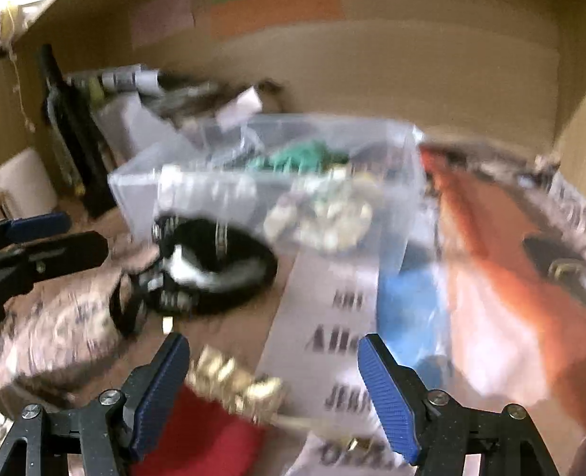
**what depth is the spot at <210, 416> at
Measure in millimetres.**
119 millimetres

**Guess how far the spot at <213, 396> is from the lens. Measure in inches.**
5 inches

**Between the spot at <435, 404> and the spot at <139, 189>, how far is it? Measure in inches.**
10 inches

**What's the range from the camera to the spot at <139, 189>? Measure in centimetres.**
22 centimetres

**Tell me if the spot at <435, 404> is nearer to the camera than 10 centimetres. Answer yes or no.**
Yes

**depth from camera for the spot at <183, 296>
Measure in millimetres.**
176 millimetres

